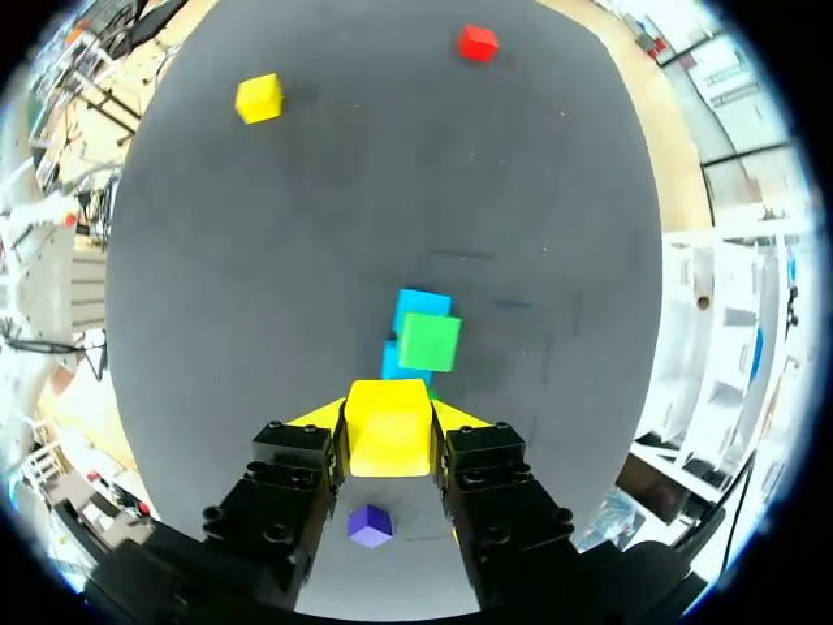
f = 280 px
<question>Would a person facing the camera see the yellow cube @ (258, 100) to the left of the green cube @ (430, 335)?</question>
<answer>no</answer>
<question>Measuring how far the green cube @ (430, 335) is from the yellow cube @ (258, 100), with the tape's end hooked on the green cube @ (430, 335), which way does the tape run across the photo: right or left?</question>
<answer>left</answer>
